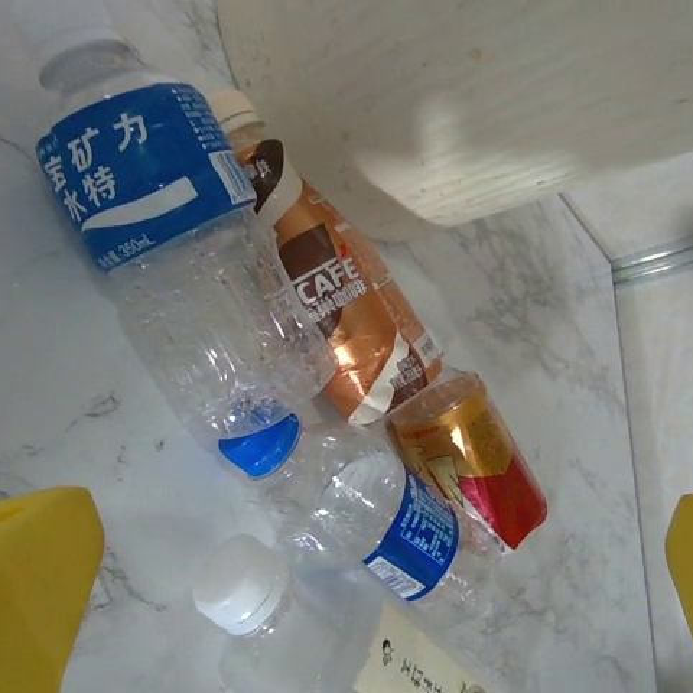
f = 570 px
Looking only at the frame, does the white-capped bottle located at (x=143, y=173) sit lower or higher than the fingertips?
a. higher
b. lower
a
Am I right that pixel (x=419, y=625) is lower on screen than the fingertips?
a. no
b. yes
b
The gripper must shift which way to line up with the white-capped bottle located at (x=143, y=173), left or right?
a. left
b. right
a
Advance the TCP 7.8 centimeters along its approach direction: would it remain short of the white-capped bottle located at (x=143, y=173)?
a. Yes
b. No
a
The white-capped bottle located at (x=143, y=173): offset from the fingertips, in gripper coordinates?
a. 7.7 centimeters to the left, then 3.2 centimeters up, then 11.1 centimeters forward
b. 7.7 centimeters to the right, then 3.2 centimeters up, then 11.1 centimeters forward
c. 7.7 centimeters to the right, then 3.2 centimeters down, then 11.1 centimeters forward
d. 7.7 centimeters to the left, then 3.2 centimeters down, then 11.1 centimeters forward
a
